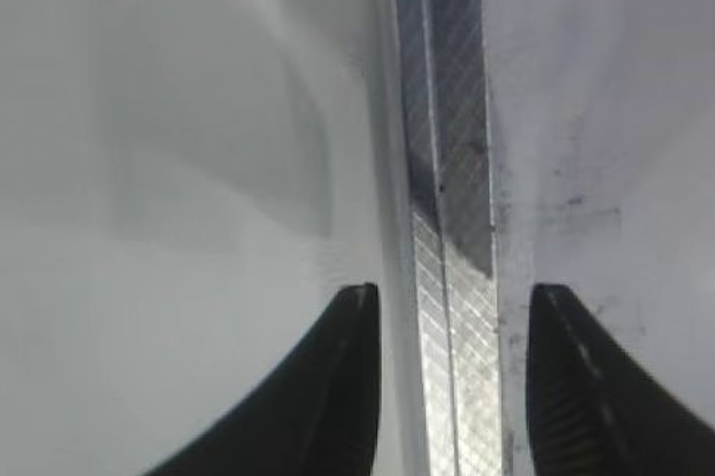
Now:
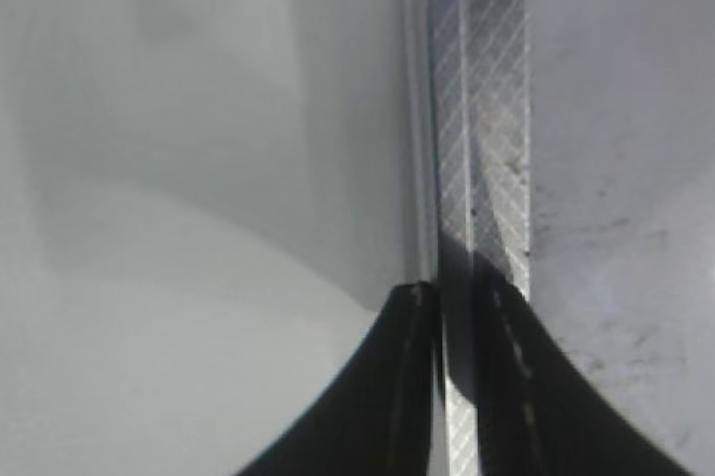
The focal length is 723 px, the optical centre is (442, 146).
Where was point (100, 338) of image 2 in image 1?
[113, 304]
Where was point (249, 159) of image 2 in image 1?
[245, 144]
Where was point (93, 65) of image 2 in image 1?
[110, 59]
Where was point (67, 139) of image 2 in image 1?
[86, 123]
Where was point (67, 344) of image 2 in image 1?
[83, 308]
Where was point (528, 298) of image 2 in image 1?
[495, 270]
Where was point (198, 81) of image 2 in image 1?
[200, 74]
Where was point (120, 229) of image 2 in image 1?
[131, 204]
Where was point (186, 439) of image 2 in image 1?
[188, 401]
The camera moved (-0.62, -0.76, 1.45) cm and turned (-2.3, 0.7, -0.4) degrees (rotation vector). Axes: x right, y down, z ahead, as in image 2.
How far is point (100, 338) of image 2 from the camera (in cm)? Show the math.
In image 1: (113, 304)
Lens distortion: small
With the camera's turn undone = (113, 304) rotated by (2.3, -0.7, 0.4) degrees = (104, 272)
Disparity in y = 272 - 338 = -66 px
Pixels from centre = 272 - 146 = 126 px
Depth = (focal length * move down - pixels from centre * move ahead) / disparity = (723 * (-0.76) - 126 * 1.45) / (-66) = (-549.48 - 182.7) / (-66) = -732.18 / (-66) = 11.1 cm
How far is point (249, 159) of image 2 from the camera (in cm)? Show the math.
In image 1: (245, 144)
Lens distortion: small
With the camera's turn undone = (245, 144) rotated by (2.3, -0.7, 0.4) degrees = (235, 113)
Disparity in y = 113 - 159 = -46 px
Pixels from centre = 113 - 146 = -33 px
Depth = (focal length * move down - pixels from centre * move ahead) / disparity = (723 * (-0.76) - (-33) * 1.45) / (-46) = (-549.48 - (-47.85)) / (-46) = -501.63 / (-46) = 10.9 cm
